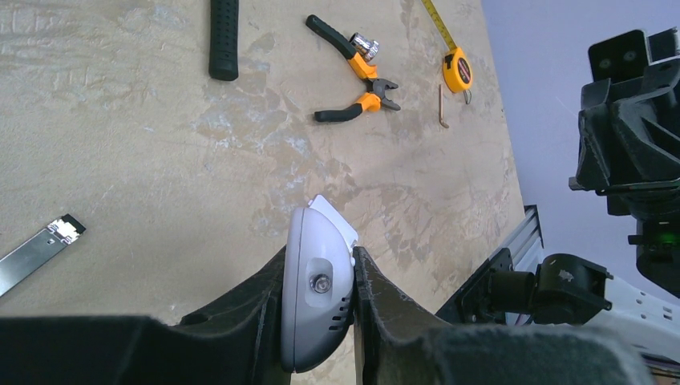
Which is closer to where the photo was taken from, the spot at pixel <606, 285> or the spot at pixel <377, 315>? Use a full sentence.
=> Weighing the spot at pixel <606, 285> against the spot at pixel <377, 315> for camera distance, the nearer is the spot at pixel <377, 315>.
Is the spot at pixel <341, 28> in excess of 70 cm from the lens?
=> No.
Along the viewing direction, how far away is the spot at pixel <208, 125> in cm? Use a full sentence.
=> Measured from the camera, the spot at pixel <208, 125> is 25 cm away.
